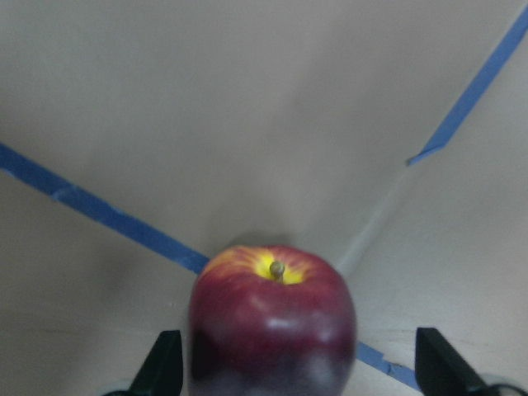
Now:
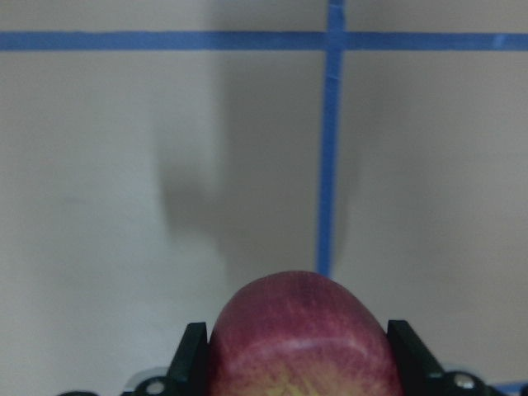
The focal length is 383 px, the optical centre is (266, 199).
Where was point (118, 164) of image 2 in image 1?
out of view
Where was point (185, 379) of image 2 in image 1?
on the gripper
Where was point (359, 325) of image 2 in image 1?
moved
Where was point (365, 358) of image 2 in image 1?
moved
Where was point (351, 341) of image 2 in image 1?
moved
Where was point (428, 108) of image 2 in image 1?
out of view
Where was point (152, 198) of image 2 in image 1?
out of view
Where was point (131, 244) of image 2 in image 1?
out of view
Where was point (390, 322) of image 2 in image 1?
on the gripper
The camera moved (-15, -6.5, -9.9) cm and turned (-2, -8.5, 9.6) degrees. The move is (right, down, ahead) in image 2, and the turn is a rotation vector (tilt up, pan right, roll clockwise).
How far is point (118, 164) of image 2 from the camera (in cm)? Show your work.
Match in image 1: out of view, so can't triangulate
Estimated depth ≈ 26.7 cm
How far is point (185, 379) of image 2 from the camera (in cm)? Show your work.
Match in image 1: it moves with the camera, so can't triangulate
Estimated depth ≈ 11.4 cm
